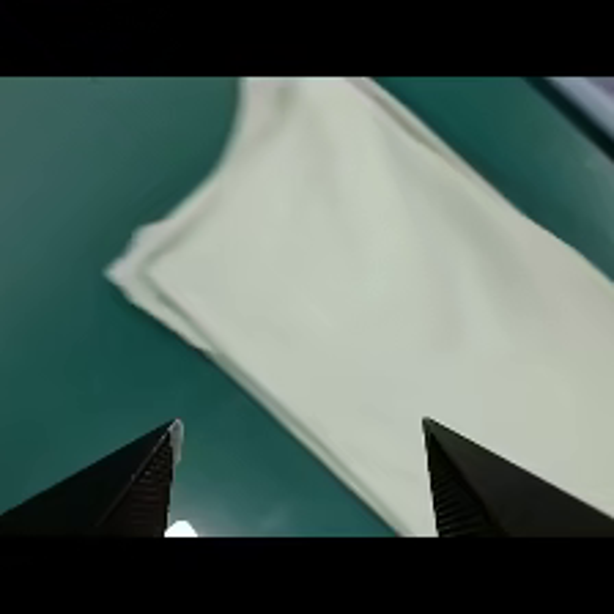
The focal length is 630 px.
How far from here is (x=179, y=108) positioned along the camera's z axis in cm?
41.8

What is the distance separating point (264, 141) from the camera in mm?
413

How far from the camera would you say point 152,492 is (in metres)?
0.146

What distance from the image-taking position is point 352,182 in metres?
0.403

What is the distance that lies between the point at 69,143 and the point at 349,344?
8.63 inches

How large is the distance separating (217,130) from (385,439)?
22.7cm

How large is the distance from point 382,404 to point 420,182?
5.71 inches

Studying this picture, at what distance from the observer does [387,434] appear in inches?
14.76

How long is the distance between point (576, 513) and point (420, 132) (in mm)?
351

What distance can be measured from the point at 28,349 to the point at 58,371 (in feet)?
0.074

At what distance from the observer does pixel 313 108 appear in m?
0.414

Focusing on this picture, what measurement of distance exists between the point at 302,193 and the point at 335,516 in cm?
20.2

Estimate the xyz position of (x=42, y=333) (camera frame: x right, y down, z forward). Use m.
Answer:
(-0.135, -0.005, 0.378)

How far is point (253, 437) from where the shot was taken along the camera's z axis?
380mm

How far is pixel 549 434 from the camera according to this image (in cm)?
37.0

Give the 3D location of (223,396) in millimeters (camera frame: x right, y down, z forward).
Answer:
(-26, 34, 384)

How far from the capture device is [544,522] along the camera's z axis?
4.27 inches

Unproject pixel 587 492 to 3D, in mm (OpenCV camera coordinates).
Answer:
(184, 86, 361)
